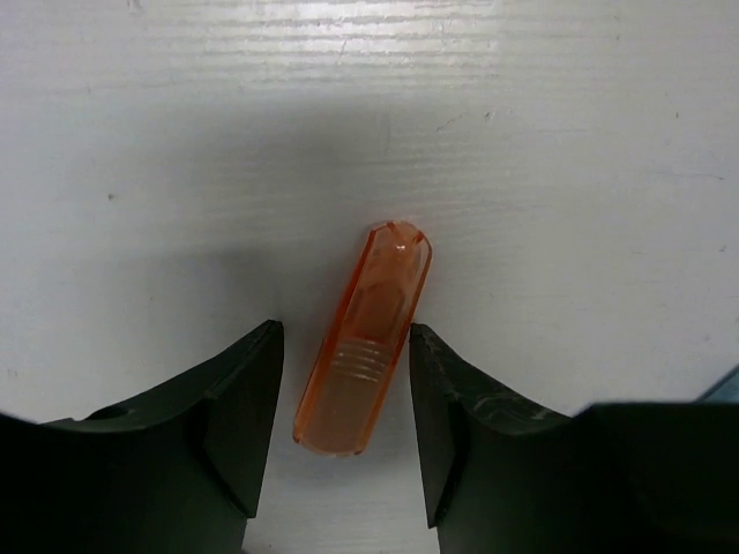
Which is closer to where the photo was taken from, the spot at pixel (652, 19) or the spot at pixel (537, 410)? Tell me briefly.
The spot at pixel (537, 410), I think.
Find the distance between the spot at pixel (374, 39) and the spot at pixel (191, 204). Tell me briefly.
Roughly 7.0 cm in a straight line.
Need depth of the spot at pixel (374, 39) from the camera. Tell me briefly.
Looks like 12.1 cm.
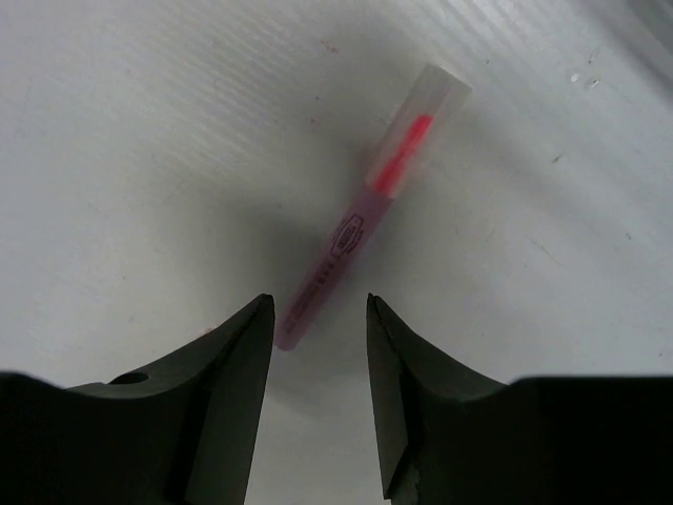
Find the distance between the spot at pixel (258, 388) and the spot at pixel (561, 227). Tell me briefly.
Roughly 11.4 cm in a straight line.
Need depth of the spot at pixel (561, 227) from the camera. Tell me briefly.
Looks like 14.2 cm.
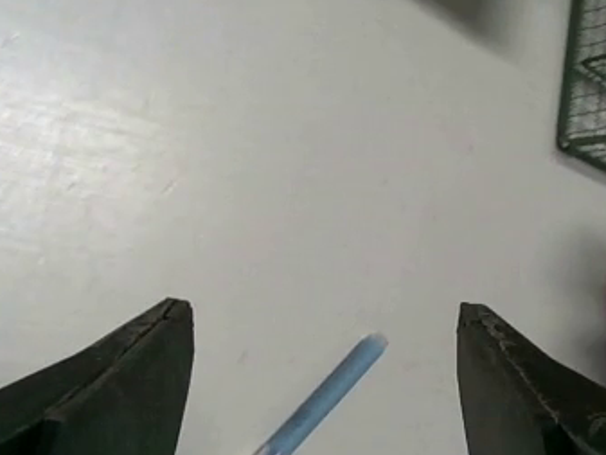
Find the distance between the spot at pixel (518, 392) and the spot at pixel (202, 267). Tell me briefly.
Roughly 24.3 cm in a straight line.
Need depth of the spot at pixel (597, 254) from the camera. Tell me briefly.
Looks like 47.9 cm.
